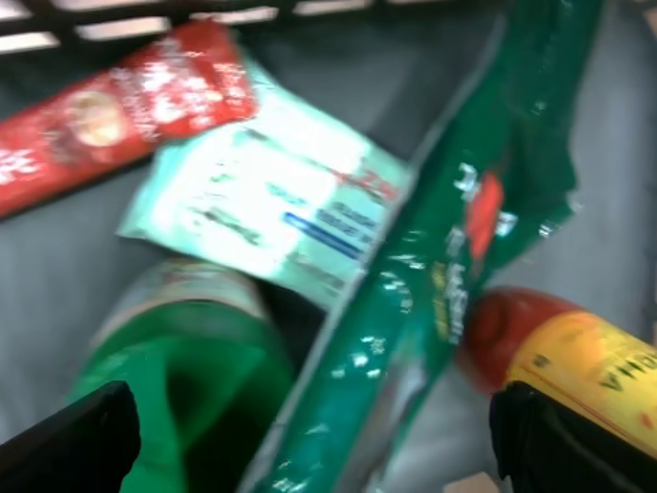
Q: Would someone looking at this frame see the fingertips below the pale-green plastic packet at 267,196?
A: yes
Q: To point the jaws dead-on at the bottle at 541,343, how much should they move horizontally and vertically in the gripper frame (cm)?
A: right by 9 centimeters, down by 4 centimeters
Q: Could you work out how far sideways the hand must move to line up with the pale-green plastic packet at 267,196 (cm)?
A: left by 2 centimeters
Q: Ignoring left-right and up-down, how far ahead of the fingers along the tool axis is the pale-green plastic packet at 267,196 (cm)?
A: 8 centimeters
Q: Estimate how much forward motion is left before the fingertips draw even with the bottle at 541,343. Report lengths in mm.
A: 73 millimeters
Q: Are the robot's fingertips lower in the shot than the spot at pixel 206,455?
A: no
